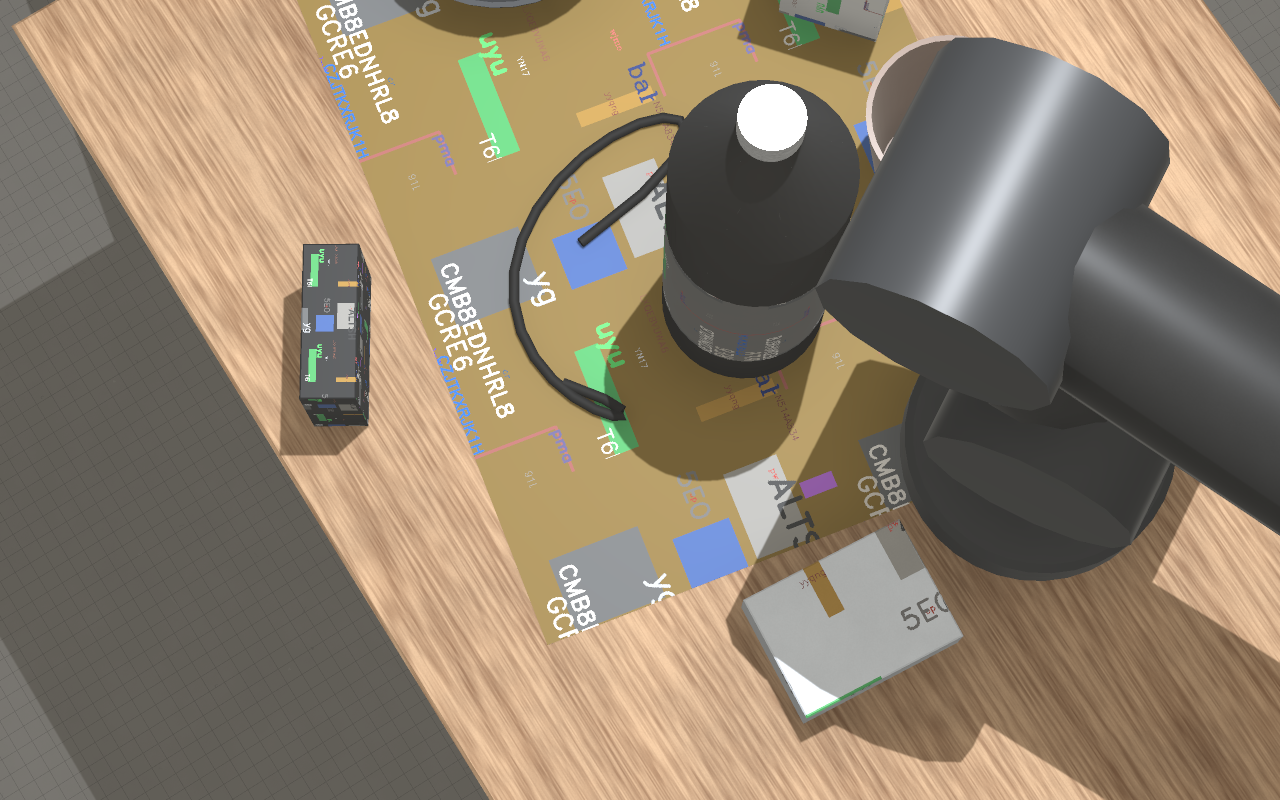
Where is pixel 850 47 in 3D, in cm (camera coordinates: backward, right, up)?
(-150.2, 11.6, 19.4)

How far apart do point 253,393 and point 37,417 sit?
84.8 centimetres

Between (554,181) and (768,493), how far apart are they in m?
0.21

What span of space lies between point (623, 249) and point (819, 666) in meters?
0.25

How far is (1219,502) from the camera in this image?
1449mm

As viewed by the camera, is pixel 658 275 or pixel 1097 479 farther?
pixel 658 275

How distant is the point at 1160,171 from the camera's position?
1140 mm

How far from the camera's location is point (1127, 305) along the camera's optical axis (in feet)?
3.61

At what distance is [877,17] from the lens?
1.47 meters

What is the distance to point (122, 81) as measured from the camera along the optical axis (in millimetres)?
1497

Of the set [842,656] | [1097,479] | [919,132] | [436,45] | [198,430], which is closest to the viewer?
[919,132]

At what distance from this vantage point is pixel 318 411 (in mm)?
1419

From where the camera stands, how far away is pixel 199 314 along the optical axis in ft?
4.82

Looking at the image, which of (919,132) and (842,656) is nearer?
(919,132)

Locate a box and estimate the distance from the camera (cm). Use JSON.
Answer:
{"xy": [335, 335], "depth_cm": 139.6}

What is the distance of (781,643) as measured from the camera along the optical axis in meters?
1.40

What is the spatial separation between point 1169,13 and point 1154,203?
110mm

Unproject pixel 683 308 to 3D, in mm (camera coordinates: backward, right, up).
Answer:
(-1379, 22, 46)
